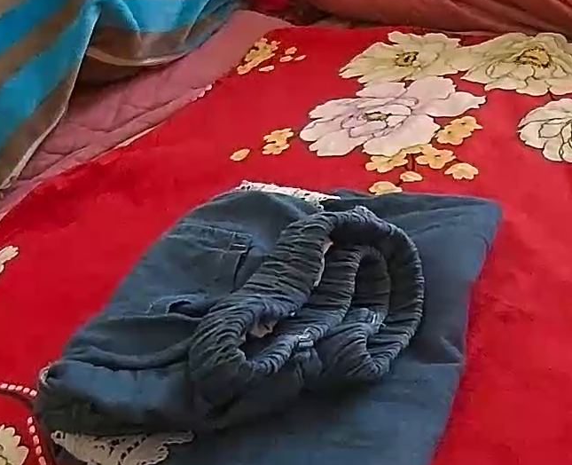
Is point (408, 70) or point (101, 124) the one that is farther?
point (101, 124)

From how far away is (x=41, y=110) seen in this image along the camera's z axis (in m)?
0.62

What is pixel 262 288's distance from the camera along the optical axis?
0.24m

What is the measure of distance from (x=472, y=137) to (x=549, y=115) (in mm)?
76

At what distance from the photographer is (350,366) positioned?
0.712ft

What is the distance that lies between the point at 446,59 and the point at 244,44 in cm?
33.8

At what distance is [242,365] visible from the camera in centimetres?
20.1

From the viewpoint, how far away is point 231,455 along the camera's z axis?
211 mm

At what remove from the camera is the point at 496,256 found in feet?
0.98

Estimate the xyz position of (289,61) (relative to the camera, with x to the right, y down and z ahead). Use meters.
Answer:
(-0.003, -0.231, 0.716)

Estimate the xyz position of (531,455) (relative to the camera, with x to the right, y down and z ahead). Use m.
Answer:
(0.096, 0.088, 0.187)

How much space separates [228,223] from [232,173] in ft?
0.55

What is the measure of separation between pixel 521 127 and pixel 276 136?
0.732 feet

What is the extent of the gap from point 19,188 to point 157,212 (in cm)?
29.0

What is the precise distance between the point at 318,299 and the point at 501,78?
377 mm

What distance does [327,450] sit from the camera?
20.2cm

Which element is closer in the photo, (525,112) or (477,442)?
(477,442)

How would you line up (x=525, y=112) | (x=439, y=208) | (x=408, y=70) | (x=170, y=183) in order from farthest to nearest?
(x=408, y=70) → (x=170, y=183) → (x=525, y=112) → (x=439, y=208)

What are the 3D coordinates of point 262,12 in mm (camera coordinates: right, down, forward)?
(-54, -371, 873)

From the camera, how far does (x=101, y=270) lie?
16.19 inches

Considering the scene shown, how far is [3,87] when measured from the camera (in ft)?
1.95

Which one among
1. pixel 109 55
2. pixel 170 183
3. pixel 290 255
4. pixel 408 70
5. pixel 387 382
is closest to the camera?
pixel 387 382

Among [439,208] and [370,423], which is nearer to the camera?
[370,423]
